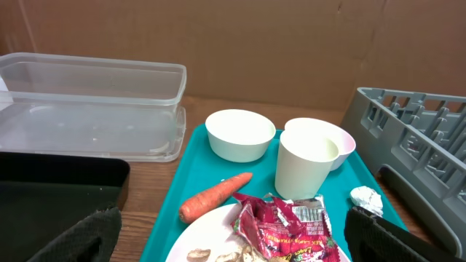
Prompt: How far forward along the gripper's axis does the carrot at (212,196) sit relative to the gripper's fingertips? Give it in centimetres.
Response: 15.1

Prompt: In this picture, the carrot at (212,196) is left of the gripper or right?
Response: left

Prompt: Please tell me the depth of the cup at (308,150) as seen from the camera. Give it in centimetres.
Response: 33.7

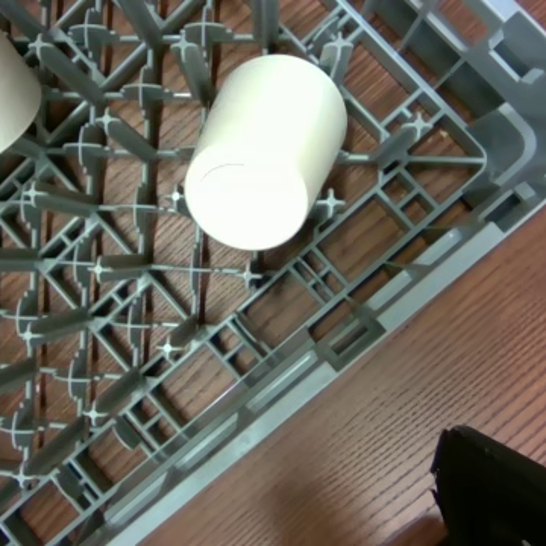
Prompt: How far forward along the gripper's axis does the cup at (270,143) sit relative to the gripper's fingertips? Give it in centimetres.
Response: 14.1

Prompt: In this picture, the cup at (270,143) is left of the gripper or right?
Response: right

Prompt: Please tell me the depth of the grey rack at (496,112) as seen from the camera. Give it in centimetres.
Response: 25.7

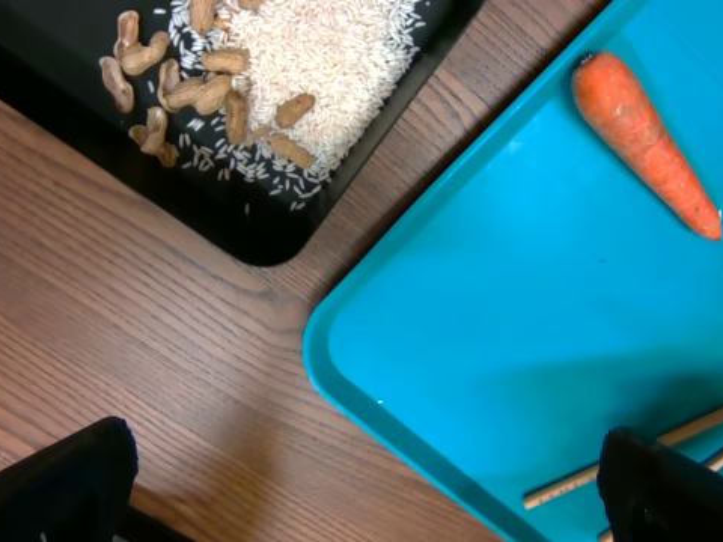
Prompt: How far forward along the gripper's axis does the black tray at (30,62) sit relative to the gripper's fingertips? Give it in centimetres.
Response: 20.6

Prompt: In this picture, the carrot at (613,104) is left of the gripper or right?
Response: right

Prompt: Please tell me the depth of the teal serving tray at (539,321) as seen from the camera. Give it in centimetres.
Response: 30.5

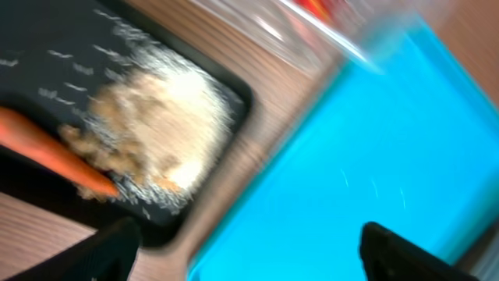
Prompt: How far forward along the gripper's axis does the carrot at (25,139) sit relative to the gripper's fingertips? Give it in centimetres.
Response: 11.7

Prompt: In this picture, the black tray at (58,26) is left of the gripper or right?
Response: left

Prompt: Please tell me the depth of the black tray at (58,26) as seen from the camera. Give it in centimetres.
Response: 21.8

